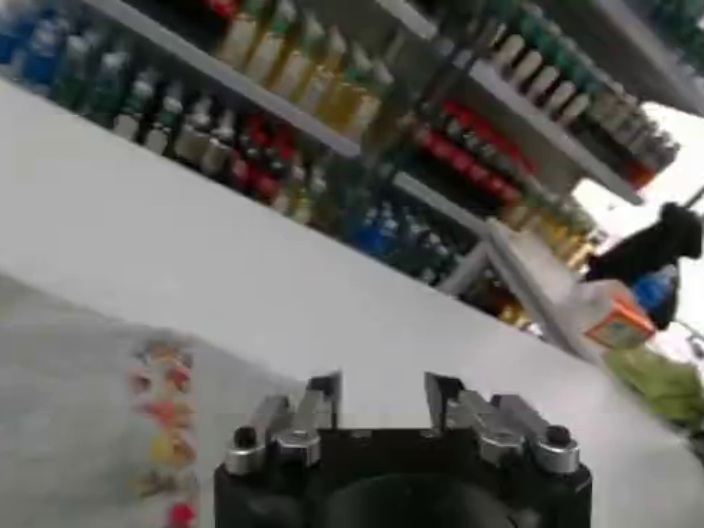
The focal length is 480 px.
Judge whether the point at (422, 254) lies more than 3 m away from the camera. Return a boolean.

False

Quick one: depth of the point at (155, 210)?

0.41 m.

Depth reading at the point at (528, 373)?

0.63 m.

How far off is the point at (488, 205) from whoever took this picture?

1.53 m.

